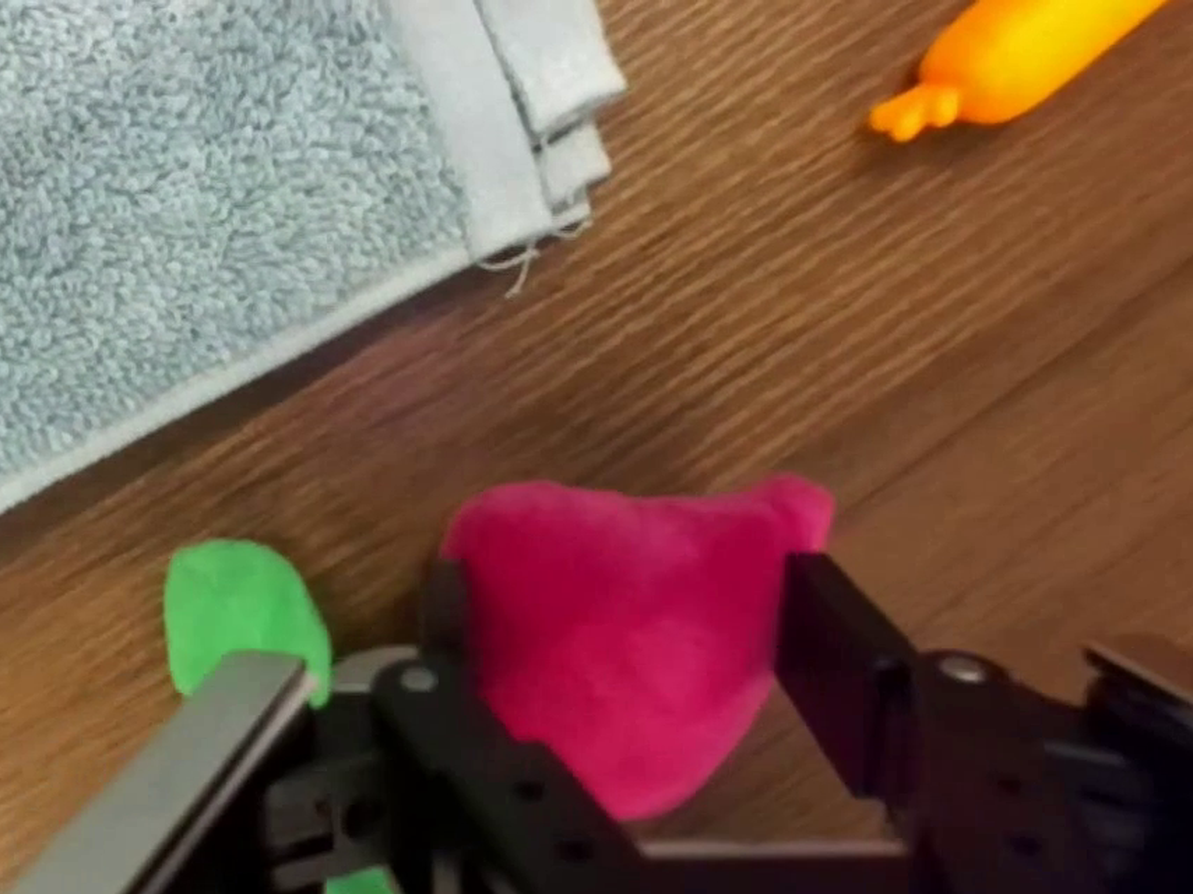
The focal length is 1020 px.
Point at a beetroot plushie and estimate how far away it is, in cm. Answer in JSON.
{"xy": [620, 657], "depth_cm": 15.1}
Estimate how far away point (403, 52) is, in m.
0.156
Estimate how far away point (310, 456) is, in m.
0.187
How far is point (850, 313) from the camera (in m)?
0.191
